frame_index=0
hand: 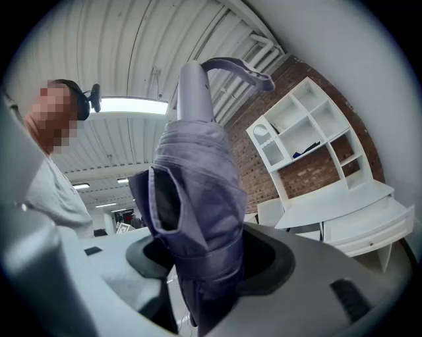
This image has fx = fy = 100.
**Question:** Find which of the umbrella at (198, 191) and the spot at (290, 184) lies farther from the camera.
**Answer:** the spot at (290, 184)

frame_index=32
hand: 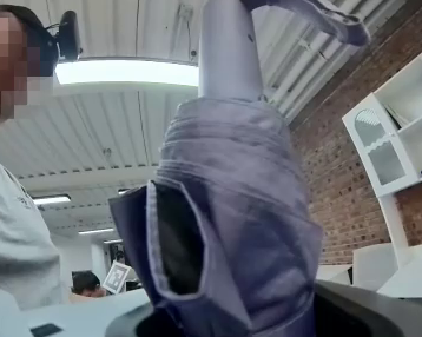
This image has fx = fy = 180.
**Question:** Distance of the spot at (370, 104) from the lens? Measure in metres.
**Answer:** 0.835 m

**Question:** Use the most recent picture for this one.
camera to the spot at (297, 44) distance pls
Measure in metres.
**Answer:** 1.485 m

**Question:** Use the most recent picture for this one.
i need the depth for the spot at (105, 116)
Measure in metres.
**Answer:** 2.070 m

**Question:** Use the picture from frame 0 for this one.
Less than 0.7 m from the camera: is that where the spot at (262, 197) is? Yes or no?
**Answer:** no

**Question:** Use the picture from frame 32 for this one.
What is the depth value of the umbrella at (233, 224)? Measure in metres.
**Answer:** 0.066 m

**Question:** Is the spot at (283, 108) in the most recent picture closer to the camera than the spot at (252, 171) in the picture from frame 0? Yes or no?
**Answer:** no

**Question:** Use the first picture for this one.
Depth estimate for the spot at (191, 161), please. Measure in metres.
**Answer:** 0.067 m

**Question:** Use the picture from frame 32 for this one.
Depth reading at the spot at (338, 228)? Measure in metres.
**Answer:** 1.359 m

